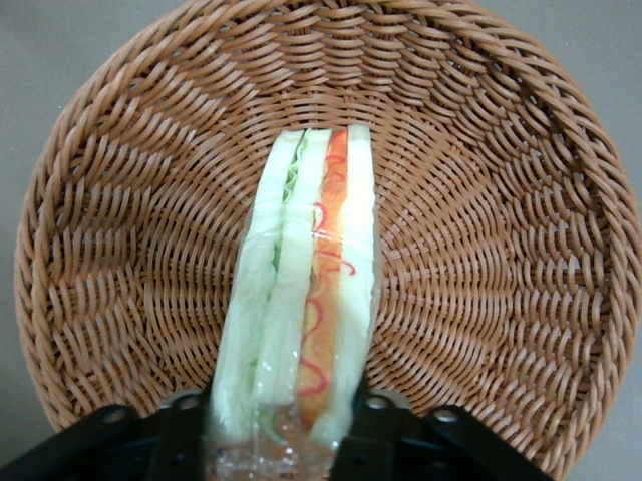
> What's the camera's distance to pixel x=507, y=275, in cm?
22.4
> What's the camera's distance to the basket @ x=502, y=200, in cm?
22.4
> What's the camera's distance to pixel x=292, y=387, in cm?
11.5
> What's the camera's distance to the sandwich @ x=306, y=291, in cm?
13.2
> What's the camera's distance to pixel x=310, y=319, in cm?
12.6
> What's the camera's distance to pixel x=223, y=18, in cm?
16.7
